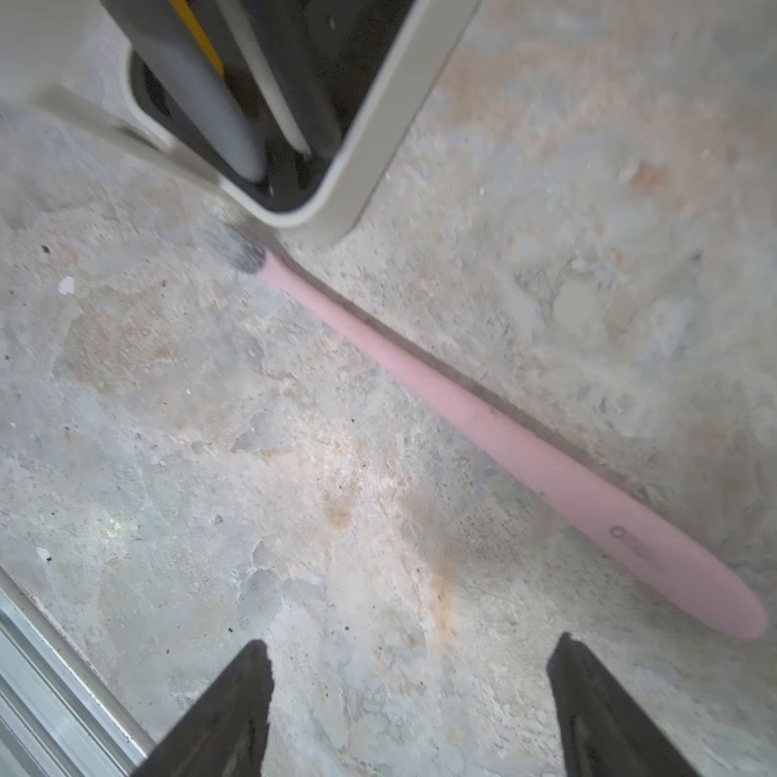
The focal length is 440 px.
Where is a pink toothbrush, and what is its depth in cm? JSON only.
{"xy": [481, 417], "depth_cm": 12.9}
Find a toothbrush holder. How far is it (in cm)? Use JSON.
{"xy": [402, 101], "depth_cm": 11.9}
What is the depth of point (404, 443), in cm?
13.8
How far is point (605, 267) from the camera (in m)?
0.115
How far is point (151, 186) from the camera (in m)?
0.158
